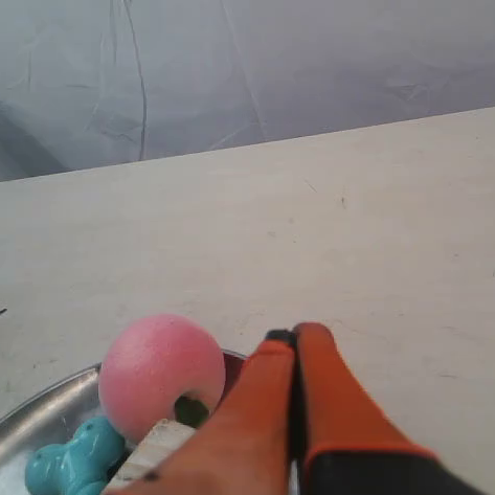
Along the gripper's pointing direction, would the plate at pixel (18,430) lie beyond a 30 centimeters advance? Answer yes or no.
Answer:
no
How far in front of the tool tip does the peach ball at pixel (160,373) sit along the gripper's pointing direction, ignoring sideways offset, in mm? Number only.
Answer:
146
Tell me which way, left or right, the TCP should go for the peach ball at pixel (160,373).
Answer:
left
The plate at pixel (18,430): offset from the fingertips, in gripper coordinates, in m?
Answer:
0.193 left / 0.186 down / 0.192 forward
